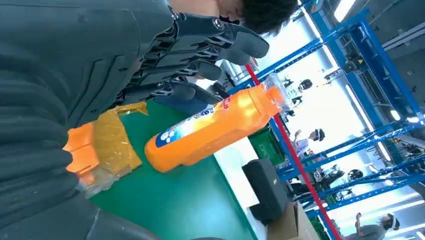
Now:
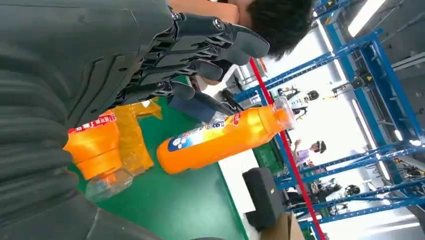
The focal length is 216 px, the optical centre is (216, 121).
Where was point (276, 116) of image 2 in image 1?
[269, 95]
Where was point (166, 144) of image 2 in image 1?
[153, 140]
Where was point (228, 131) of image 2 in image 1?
[218, 117]
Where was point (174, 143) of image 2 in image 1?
[162, 137]
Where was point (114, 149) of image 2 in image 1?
[87, 145]
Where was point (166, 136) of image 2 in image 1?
[155, 133]
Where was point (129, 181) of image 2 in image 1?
[109, 181]
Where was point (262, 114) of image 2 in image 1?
[254, 94]
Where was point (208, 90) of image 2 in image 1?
[198, 85]
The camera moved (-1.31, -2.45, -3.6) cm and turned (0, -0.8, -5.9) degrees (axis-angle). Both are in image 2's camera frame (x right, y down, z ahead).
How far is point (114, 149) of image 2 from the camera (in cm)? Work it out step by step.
In image 1: (87, 145)
Lens distortion: small
Without the rotation = (87, 145) rotated by (0, 0.8, 5.9) degrees = (89, 132)
Parallax in x = 89 - 114 = -25 px
Pixels from centre = 89 - 216 = -127 px
Depth = (focal length * move right - pixels from centre * move ahead) / parallax = (216 * (-1.31) - (-127) * (-3.6)) / (-25) = (-282.96 - 457.2) / (-25) = -740.16 / (-25) = 29.6 cm
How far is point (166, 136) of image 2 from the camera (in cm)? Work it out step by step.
In image 1: (155, 133)
Lens distortion: small
Without the rotation = (155, 133) rotated by (0, 0.8, 5.9) degrees = (157, 127)
Parallax in x = 157 - 166 = -9 px, too small to triangulate
Depth ≈ 53.8 cm
